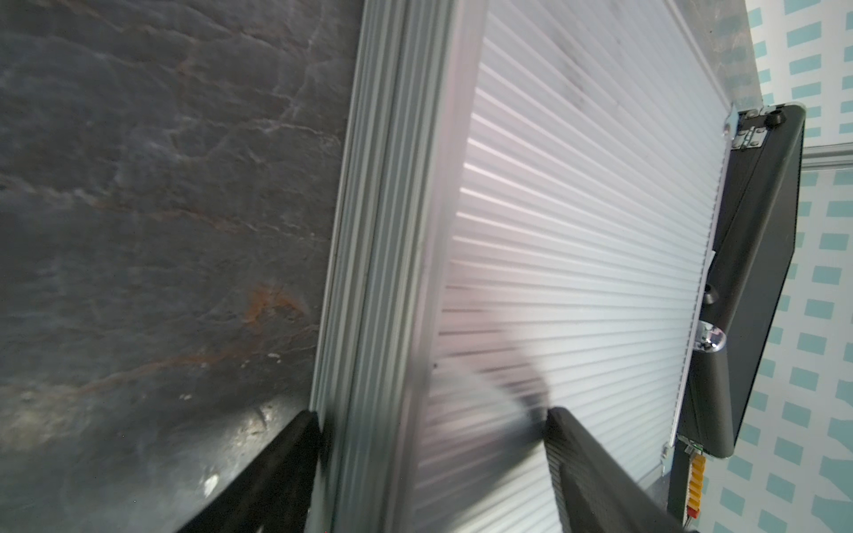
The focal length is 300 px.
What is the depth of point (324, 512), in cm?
9.2
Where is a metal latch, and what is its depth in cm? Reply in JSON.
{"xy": [751, 137], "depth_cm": 30.3}
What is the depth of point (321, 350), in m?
0.112
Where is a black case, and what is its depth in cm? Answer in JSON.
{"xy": [756, 223], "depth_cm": 24.8}
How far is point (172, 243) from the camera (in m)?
0.085
